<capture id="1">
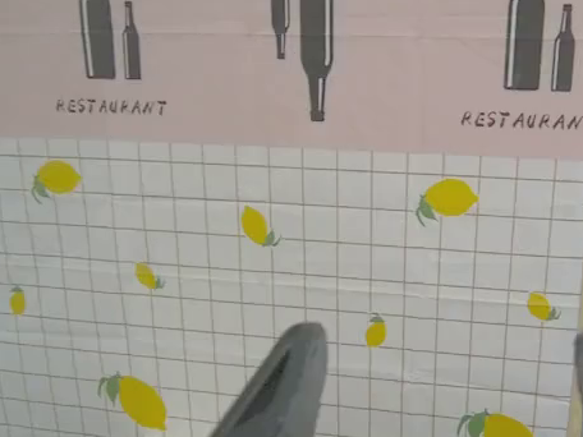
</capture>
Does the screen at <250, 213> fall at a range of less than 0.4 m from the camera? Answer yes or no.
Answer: no
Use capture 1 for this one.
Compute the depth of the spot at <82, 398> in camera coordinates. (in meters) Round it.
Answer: 1.08
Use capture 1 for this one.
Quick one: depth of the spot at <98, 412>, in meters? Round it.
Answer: 1.08
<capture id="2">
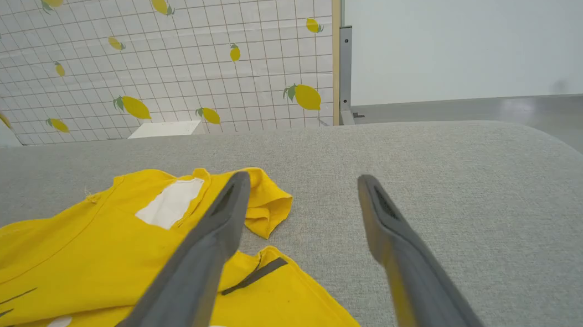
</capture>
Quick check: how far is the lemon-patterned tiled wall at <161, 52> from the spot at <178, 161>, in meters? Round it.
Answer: 0.61
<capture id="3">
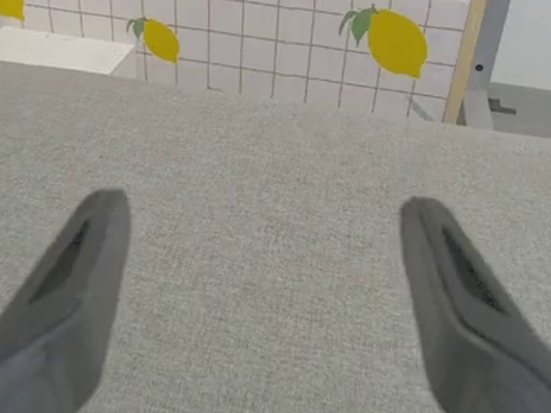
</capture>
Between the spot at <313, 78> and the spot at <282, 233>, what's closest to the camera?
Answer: spot at <282, 233>
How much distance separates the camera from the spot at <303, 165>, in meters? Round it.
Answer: 0.38
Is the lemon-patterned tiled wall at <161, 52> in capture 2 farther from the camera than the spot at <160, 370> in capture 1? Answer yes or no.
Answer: no
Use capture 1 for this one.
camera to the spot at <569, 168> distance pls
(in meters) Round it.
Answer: 0.76
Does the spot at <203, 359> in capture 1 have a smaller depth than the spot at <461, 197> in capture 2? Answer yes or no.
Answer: no
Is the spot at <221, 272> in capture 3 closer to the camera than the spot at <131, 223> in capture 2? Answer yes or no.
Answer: no
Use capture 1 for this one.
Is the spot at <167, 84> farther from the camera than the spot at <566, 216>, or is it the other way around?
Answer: spot at <167, 84>
